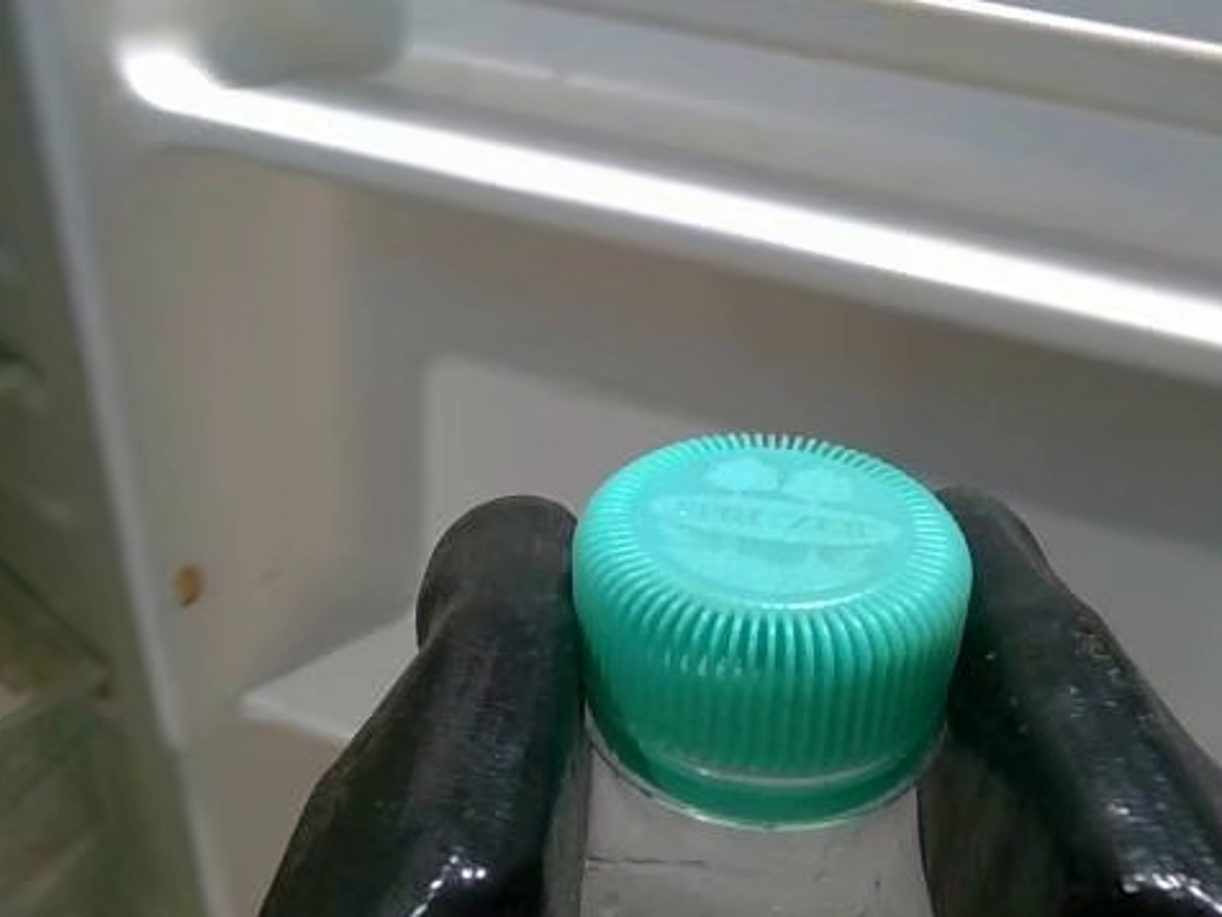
Input: What does the green cap measure across, in centimeters? A rough figure will do.
Output: 3
